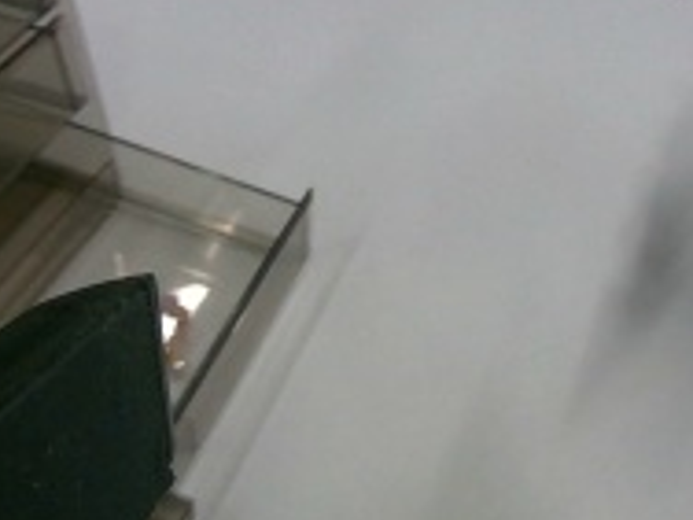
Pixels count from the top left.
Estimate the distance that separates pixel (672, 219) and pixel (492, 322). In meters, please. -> 0.090 meters
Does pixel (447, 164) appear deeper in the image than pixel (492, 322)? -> yep
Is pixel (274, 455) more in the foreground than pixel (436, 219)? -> yep
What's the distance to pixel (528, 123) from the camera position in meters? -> 0.319 meters
